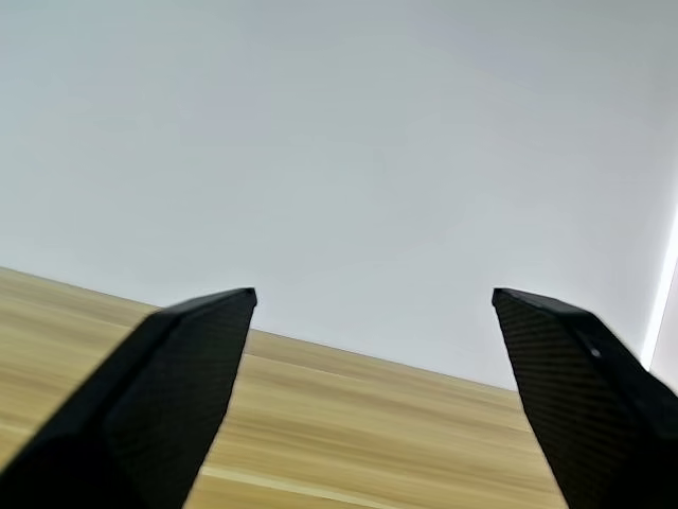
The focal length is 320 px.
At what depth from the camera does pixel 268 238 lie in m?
0.56

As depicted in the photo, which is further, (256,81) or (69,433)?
(256,81)

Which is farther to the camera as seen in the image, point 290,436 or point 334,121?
point 334,121

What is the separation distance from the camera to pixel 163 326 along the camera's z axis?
6.3 centimetres

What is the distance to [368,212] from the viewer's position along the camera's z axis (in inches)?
21.94

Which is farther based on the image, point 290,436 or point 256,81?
point 256,81

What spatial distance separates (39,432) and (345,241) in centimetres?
53.1

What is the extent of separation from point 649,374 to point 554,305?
0.02 meters

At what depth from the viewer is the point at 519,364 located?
0.09 metres

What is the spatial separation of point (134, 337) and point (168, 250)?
0.55 m

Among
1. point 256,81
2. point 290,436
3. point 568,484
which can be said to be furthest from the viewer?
point 256,81

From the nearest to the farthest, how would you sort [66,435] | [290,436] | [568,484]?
[66,435] < [568,484] < [290,436]

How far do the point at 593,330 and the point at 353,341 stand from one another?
54.8 centimetres

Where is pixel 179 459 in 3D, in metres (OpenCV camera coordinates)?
(-0.033, 0.037, 0.064)

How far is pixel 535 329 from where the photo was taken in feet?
0.25

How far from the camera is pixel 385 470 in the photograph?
311mm

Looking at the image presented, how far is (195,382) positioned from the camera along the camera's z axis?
6.9 cm

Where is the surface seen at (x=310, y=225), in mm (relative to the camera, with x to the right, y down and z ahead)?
(-60, -82, 558)

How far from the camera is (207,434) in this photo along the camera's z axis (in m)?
0.07

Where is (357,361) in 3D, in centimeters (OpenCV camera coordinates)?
(2.2, 15.9, 57.9)

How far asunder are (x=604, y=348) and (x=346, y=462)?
11.83 inches

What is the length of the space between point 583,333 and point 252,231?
0.54 meters

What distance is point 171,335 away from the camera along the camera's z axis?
2.38 inches
